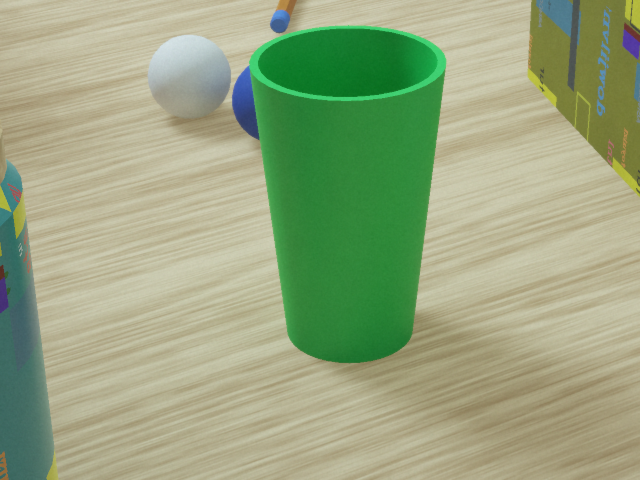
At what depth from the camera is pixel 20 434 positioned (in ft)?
1.435

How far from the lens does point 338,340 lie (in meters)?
0.553

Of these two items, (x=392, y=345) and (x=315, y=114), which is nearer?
(x=315, y=114)

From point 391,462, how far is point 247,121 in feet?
0.793

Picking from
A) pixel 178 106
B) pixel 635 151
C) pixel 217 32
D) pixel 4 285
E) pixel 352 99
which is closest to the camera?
pixel 4 285

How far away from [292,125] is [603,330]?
15.0 cm

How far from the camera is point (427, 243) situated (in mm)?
635

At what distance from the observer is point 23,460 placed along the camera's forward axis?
442 mm

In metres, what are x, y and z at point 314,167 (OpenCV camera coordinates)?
(-0.002, -0.024, 0.514)

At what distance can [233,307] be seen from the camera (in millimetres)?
593

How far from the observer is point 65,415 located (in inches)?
20.97

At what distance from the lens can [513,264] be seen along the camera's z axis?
2.030ft

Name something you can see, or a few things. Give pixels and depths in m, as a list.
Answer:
- ball (189,76): 0.722 m

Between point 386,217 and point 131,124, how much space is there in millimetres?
249

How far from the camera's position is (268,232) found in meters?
0.646

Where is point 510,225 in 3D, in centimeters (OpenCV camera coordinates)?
(8.0, -0.6, 64.7)

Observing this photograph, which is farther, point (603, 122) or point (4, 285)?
point (603, 122)

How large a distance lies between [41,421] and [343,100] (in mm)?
140
